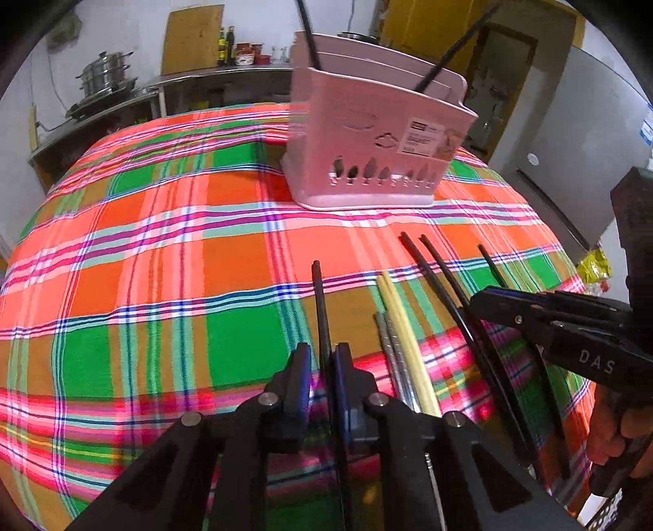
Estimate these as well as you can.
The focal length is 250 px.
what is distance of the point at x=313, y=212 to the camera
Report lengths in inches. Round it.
8
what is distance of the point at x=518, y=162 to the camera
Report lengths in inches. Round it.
74
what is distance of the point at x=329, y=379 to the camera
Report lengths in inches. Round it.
5
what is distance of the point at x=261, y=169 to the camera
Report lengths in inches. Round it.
8
